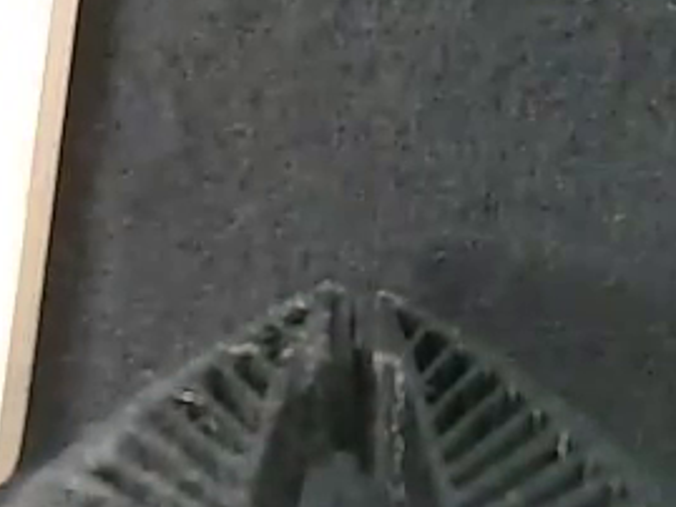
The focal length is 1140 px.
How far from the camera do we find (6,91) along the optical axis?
0.136 m

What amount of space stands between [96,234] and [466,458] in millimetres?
59

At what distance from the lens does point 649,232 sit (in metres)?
0.133

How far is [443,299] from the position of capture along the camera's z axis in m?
0.136

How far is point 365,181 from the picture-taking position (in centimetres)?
13.6

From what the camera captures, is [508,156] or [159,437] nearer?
[159,437]

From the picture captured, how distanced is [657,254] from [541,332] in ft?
0.054

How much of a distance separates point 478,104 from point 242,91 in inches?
1.12

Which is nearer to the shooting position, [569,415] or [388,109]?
[569,415]

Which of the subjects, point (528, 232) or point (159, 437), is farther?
point (528, 232)

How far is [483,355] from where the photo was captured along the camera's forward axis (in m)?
0.114

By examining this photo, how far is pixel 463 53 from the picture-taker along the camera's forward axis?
13.4cm

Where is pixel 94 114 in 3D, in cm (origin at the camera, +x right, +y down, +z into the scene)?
(-2.9, -1.7, 14.0)

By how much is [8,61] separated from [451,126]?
52 millimetres

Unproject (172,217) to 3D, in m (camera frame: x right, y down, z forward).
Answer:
(-0.020, -0.004, 0.138)

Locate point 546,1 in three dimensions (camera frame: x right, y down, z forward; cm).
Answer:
(2.5, -3.0, 13.3)

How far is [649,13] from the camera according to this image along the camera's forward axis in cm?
13.1

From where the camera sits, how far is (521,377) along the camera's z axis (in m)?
0.110

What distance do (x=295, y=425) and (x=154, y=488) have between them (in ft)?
0.056

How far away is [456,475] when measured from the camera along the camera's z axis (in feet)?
0.329

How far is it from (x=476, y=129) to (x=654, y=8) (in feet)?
0.084
